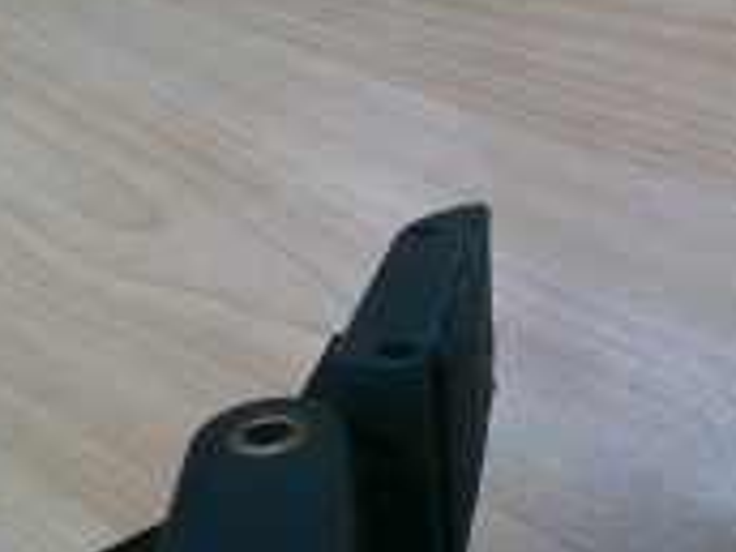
depth of pixel (228, 169)
[inches] A rough figure will do. Return JSON. Answer: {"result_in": 7}
whats closer to the camera pixel (49, 374) or pixel (656, 378)
Return JSON. Answer: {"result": "pixel (656, 378)"}
Please report the distance between the lens and pixel (686, 284). [inches] A rough figure will do. Return JSON. Answer: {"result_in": 6}
In this picture, how far from the camera is pixel (327, 62)? [inches] A rough figure will do. Return JSON. Answer: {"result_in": 7}
What's the range from the camera to pixel (36, 19)? [inches] A rough figure will do. Return JSON. Answer: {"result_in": 9}
Let me know whether pixel (545, 515) is farther from the camera than 7.8 inches. Return JSON. Answer: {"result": false}
What's the distance between pixel (656, 378) and pixel (228, 169)? [inches] A rough figure will do. Return JSON. Answer: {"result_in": 3}
